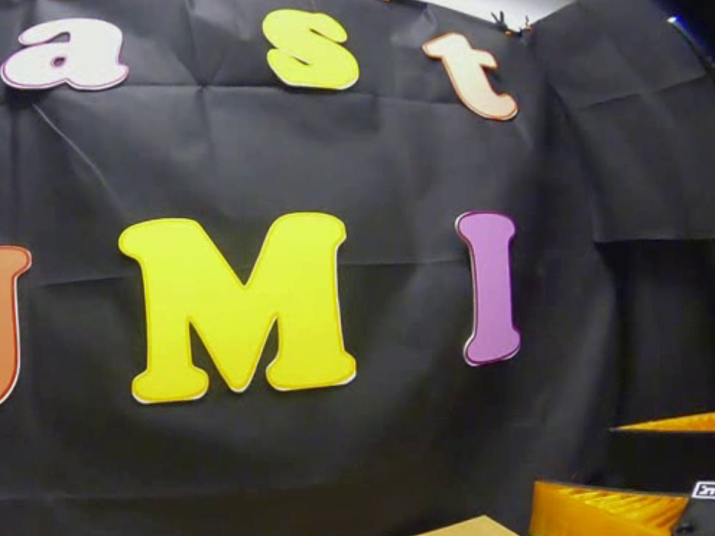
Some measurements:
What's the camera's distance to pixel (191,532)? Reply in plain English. I'd say 0.541 m.
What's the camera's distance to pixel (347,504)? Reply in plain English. Close to 0.662 m.
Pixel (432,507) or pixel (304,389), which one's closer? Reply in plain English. Pixel (304,389).
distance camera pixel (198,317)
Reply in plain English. That's 0.601 m.
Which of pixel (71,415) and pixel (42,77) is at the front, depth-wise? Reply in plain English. Looks like pixel (71,415).
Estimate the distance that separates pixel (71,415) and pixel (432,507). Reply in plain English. approx 0.660 m
